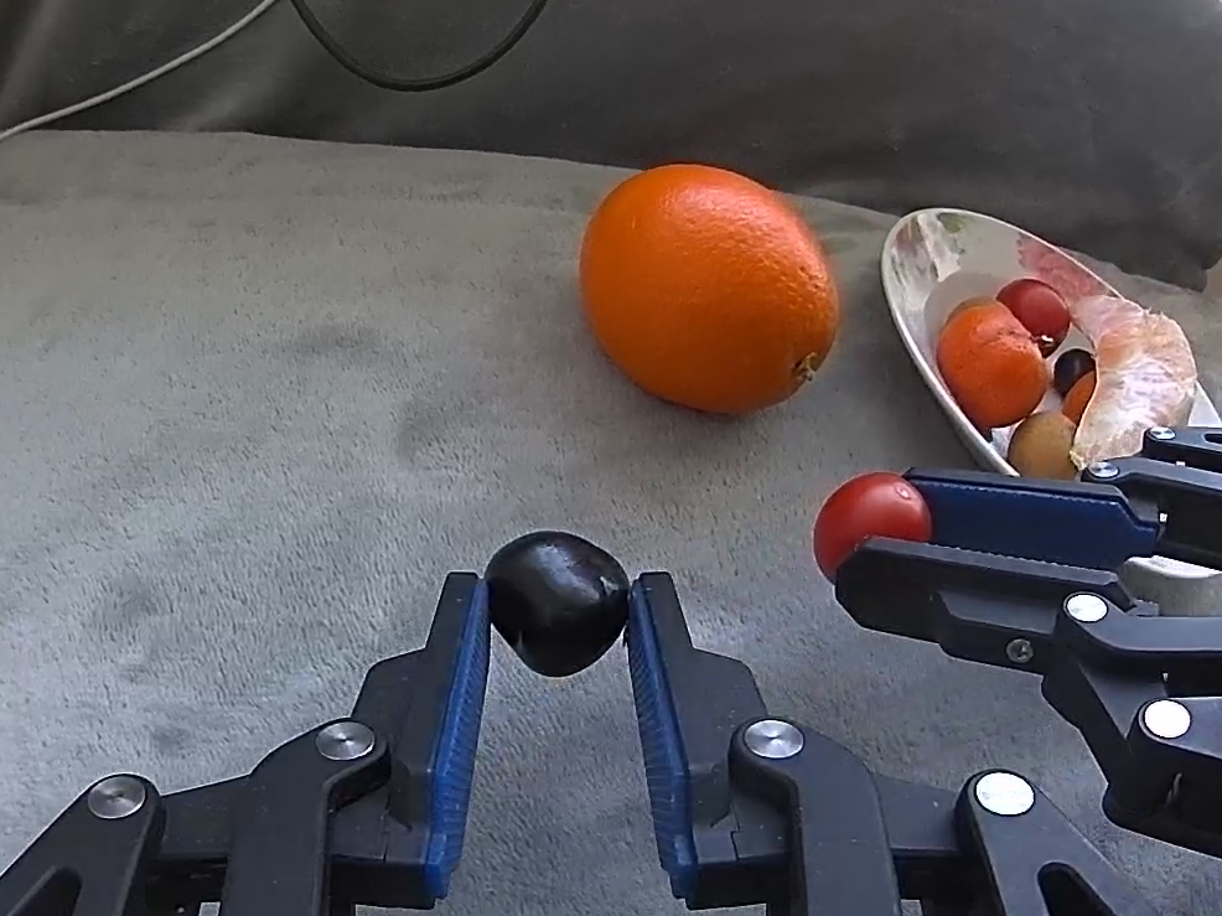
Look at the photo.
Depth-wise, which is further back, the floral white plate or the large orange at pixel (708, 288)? The floral white plate.
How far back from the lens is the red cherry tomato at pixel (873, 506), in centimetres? 13.5 centimeters.
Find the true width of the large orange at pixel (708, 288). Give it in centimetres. 6.8 centimeters.
